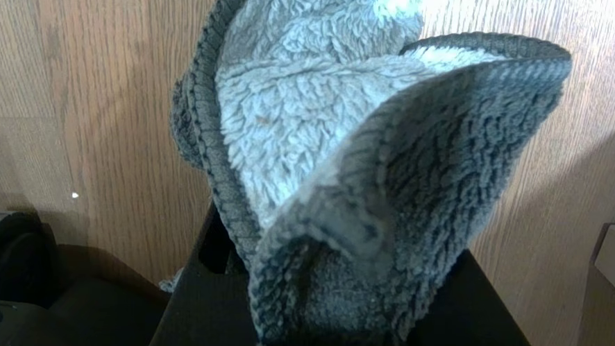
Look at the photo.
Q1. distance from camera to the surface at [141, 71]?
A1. Maybe 44.0 centimetres.

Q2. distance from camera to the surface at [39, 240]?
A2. Maybe 49.4 centimetres.

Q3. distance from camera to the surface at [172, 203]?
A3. Maybe 50.9 centimetres.

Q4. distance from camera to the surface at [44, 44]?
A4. Maybe 42.4 centimetres.

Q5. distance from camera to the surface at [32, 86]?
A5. Maybe 44.3 centimetres.

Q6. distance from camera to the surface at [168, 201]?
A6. Maybe 50.8 centimetres.

